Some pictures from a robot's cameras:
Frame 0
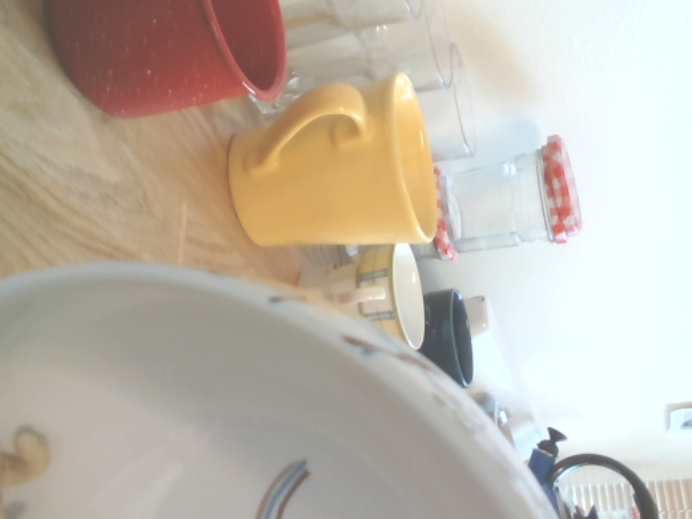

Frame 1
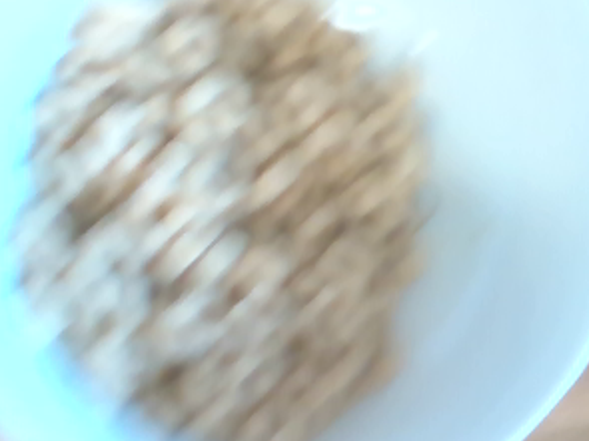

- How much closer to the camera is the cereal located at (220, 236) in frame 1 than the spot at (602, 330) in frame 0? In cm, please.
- 73 cm
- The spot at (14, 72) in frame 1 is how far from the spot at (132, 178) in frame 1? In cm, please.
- 3 cm
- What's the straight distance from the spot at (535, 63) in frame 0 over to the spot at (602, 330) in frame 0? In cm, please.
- 48 cm
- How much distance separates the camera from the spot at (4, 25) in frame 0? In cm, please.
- 33 cm
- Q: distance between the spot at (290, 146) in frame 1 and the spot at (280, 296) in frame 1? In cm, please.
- 3 cm
